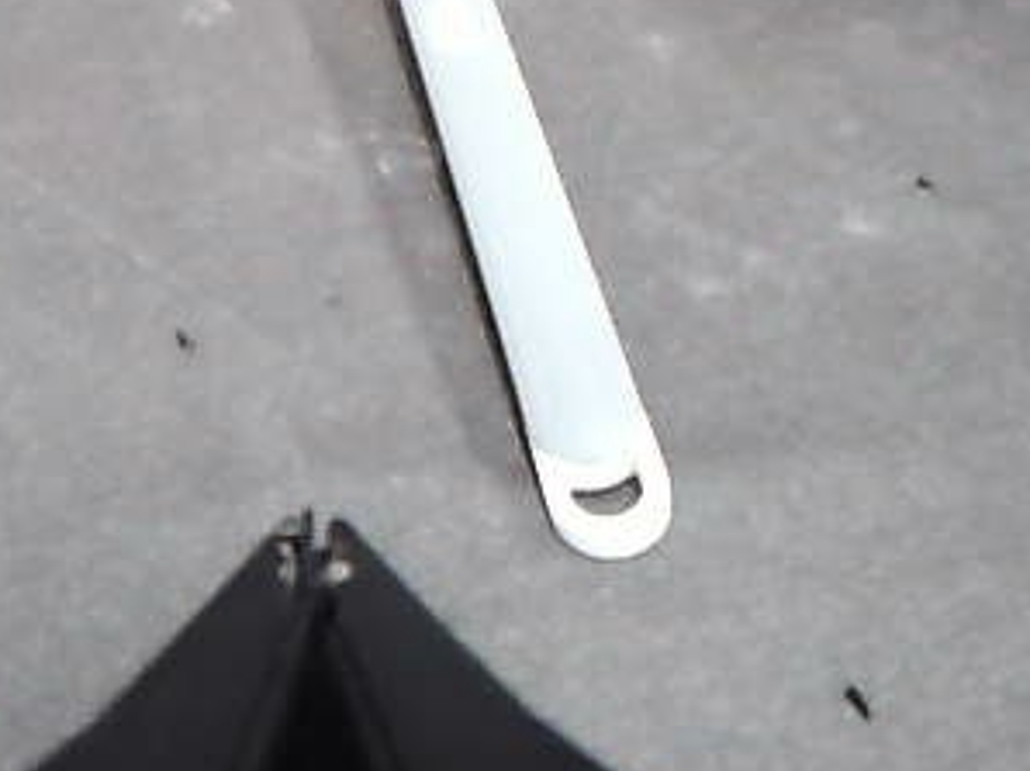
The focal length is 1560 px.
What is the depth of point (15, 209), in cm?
30.6
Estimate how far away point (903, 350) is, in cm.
26.7
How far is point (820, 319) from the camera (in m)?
0.273
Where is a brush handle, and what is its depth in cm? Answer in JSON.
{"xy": [589, 437], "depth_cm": 24.1}
